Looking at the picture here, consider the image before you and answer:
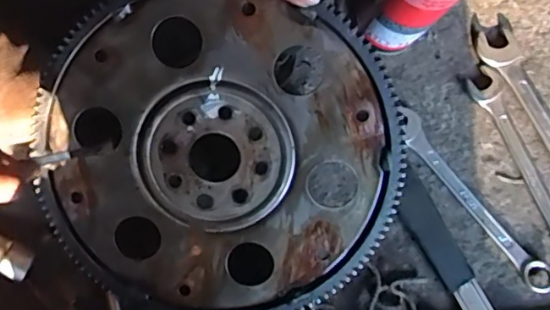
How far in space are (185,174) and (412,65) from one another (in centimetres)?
25.2

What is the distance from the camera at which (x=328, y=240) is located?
0.464 meters

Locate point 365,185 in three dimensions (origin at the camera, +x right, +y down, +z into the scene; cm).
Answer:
(7.2, 2.4, 45.1)

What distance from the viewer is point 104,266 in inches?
18.15

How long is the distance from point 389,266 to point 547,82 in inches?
9.61

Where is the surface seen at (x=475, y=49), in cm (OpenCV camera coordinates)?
(19.7, -10.6, 55.4)

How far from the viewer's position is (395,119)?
1.415ft

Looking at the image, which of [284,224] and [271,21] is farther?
[284,224]

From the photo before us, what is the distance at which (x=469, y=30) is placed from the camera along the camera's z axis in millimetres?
559

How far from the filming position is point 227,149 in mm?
480

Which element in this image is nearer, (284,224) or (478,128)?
(284,224)

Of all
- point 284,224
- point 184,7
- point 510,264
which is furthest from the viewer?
point 510,264

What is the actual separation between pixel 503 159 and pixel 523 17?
0.500ft

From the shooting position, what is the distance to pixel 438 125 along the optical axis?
539 mm

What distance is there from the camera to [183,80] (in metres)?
0.422

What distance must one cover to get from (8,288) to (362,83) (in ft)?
1.142

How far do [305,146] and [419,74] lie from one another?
170 millimetres

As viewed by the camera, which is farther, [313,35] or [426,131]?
[426,131]

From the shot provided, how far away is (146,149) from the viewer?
1.430 feet

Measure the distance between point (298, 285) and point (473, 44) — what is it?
0.295 metres

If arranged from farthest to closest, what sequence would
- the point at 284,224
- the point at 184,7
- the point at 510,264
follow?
1. the point at 510,264
2. the point at 284,224
3. the point at 184,7

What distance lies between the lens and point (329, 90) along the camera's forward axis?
1.398 ft

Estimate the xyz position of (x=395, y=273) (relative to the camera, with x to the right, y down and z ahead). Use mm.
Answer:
(106, 104, 512)
